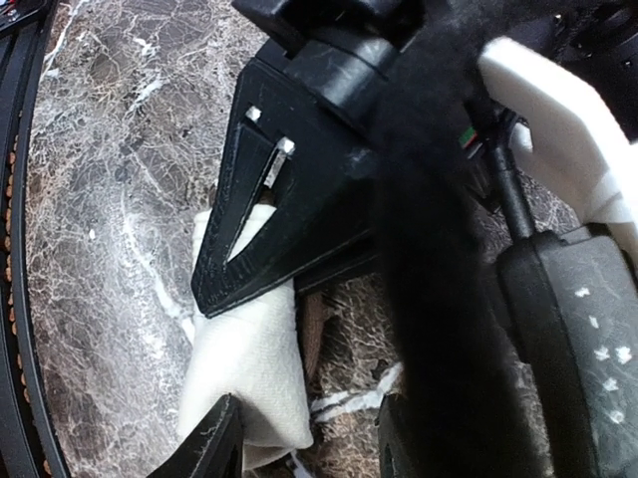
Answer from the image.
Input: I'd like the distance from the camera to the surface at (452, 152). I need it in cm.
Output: 6.7 cm
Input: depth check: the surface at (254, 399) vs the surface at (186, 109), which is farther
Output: the surface at (186, 109)
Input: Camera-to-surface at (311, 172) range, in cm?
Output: 6.7 cm
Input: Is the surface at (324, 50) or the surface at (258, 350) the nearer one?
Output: the surface at (324, 50)
